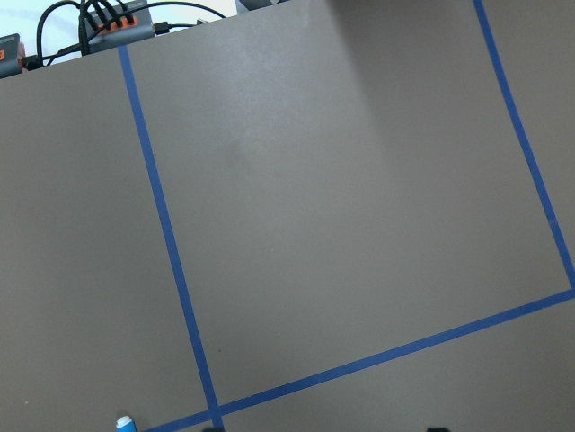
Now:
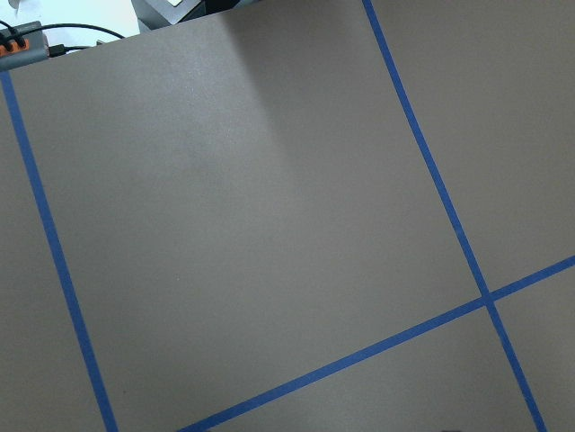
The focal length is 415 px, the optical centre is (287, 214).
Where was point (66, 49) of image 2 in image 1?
[169, 26]
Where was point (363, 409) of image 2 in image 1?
[443, 389]
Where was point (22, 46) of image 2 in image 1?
[130, 22]
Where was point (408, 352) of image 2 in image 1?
[492, 338]
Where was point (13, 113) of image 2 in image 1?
[129, 86]
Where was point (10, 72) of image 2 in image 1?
[127, 46]
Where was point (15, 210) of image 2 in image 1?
[129, 175]
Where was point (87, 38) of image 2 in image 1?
[190, 16]
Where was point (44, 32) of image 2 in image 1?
[150, 10]
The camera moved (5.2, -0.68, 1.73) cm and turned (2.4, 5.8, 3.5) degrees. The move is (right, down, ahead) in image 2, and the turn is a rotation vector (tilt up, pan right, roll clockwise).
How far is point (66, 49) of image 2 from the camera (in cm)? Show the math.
In image 1: (169, 26)
Lens distortion: small
Without the rotation = (169, 26) rotated by (-2.4, -5.8, -3.5) degrees = (114, 49)
Disparity in x = 114 - 66 = 48 px
Pixels from centre = 114 - 287 = -173 px
Depth = (focal length · move right - pixels from centre · move ahead) / disparity = (415 · 5.2 - (-173) · 1.73) / 48 = (2158 - (-299.29)) / 48 = 2457.29 / 48 = 51.2 cm
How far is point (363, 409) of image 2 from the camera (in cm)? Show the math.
In image 1: (443, 389)
Lens distortion: small
Without the rotation = (443, 389) rotated by (-2.4, -5.8, -3.5) degrees = (410, 395)
Disparity in x = 410 - 363 = 47 px
Pixels from centre = 410 - 287 = 123 px
Depth = (focal length · move right - pixels from centre · move ahead) / disparity = (415 · 5.2 - 123 · 1.73) / 47 = (2158 - 212.79) / 47 = 1945.21 / 47 = 41.4 cm
